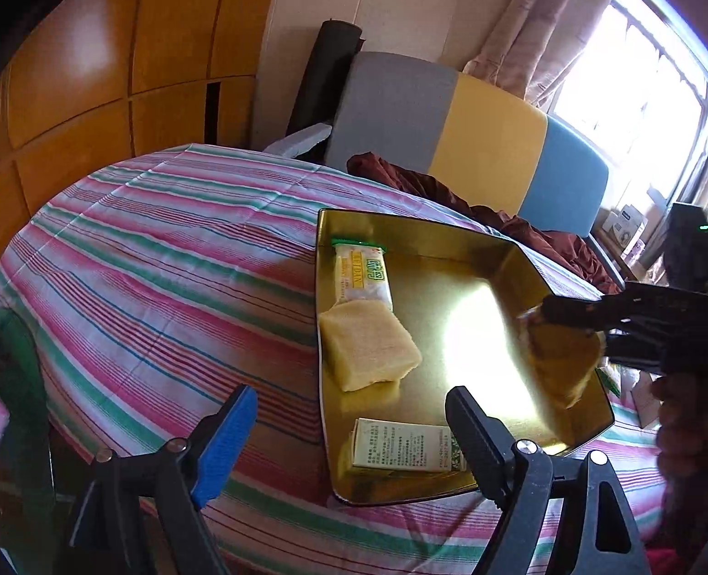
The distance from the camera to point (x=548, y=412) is 0.220 m.
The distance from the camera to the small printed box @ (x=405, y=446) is 0.145 m.
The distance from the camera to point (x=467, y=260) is 0.372 m.
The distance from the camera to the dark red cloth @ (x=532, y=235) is 0.501 m.
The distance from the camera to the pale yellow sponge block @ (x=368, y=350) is 0.194 m.
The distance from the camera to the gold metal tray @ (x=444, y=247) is 0.356 m.
